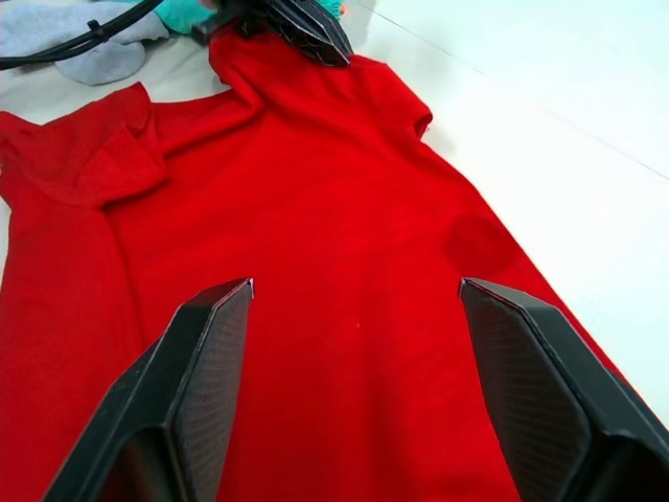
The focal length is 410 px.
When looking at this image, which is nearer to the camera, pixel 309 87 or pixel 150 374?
pixel 150 374

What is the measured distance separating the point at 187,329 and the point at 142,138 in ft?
0.819

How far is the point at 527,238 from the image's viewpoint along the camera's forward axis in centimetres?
22.1

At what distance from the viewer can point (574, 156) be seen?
259mm

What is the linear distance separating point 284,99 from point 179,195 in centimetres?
10.1

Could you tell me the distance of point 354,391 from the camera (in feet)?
0.560

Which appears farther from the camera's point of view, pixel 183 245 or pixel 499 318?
pixel 183 245

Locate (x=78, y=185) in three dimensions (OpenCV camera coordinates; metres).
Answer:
(-0.160, -0.039, 0.254)

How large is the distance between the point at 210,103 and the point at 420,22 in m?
0.225

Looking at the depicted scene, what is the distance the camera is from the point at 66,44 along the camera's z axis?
323 mm

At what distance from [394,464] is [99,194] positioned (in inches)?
8.81

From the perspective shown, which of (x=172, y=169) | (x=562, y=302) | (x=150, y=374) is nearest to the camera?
(x=150, y=374)

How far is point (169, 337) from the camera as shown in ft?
0.223

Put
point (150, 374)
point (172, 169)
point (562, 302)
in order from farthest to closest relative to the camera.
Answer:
1. point (172, 169)
2. point (562, 302)
3. point (150, 374)

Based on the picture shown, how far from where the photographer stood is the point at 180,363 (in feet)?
0.207

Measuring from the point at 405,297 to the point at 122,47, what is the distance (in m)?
0.330

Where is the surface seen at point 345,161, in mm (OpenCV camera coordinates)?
(7, -56, 264)

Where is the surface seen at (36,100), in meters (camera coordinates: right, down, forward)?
(-0.243, -0.120, 0.331)

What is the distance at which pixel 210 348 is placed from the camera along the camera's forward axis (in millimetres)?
69

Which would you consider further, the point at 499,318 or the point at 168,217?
the point at 168,217

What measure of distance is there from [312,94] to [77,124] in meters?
0.171

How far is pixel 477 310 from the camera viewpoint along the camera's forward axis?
9.4cm

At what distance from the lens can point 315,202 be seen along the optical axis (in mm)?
245
